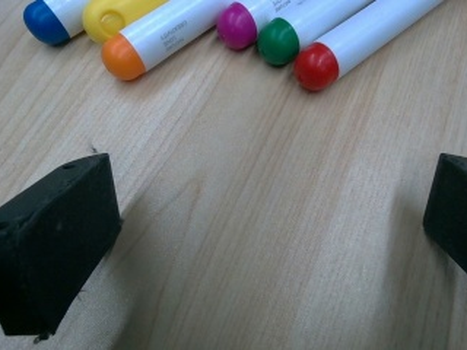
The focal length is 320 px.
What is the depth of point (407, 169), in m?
0.102
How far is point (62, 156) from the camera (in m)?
0.103
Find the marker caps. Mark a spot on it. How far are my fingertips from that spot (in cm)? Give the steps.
Where the fingertips would meet: pixel (276, 180), depth ≈ 11.2 cm
Marker caps: pixel (272, 37), depth ≈ 10.7 cm
Forward = object depth - fingertip depth = 10.7 - 11.2 = -0.5 cm
Right of the fingertips ≈ -0.2 cm
Down from the fingertips ≈ -4.9 cm
Straight-line distance = √(forward² + right² + down²) = √((-0.5)² + (-0.2)² + (-4.9)²) = 4.9 cm
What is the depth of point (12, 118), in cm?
10.8
